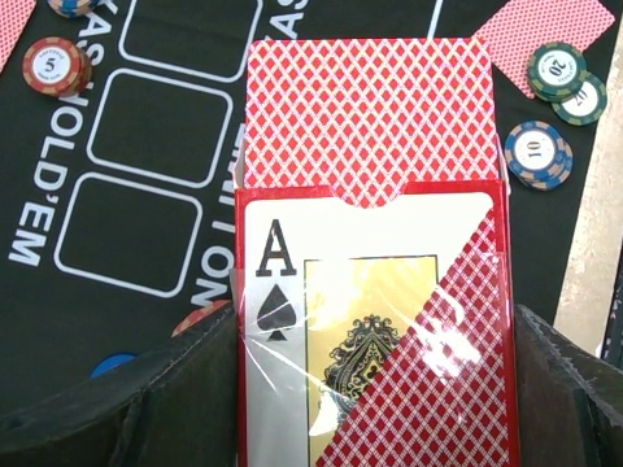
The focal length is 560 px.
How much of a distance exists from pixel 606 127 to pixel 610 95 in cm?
2.4

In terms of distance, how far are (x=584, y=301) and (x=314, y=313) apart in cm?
29.2

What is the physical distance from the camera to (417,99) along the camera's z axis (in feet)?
0.45

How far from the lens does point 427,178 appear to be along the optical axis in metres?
0.13

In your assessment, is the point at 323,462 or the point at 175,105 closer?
the point at 323,462

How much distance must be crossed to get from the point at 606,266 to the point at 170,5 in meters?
0.36

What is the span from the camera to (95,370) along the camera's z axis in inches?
16.20

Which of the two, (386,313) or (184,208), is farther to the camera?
(184,208)

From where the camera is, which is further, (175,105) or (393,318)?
(175,105)

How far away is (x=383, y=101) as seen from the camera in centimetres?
13.8

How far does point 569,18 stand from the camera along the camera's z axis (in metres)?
0.37

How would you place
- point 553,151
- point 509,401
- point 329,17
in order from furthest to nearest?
point 329,17, point 553,151, point 509,401

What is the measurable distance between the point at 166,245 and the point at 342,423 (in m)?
0.31

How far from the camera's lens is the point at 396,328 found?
0.410 ft

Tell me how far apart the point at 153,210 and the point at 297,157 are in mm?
297

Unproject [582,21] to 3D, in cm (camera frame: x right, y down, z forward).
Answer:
(19.3, -15.3, 36.9)

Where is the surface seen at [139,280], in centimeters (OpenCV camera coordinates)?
(-11.6, 3.3, 41.2)

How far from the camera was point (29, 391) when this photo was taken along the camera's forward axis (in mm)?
420

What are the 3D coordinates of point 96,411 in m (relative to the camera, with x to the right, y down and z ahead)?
(-0.030, 0.025, 0.085)

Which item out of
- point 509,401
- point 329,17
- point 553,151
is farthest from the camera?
point 329,17

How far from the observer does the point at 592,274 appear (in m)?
0.35

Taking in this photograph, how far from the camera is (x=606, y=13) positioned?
0.37 m

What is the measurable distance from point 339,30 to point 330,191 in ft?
0.99
